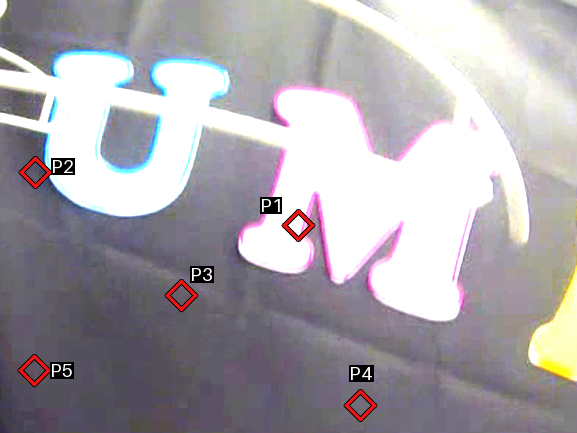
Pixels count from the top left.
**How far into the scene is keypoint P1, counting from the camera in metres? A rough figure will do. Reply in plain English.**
Maybe 0.71 m.

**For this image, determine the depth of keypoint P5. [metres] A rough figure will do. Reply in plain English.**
0.75 m, roughly.

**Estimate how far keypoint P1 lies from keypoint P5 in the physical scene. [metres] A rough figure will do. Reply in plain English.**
My estimate is 0.58 m.

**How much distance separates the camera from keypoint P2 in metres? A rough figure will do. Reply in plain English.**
It's about 0.76 m away.

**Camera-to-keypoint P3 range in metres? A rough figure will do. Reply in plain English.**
I'd estimate 0.73 m.

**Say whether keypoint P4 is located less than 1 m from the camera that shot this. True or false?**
true

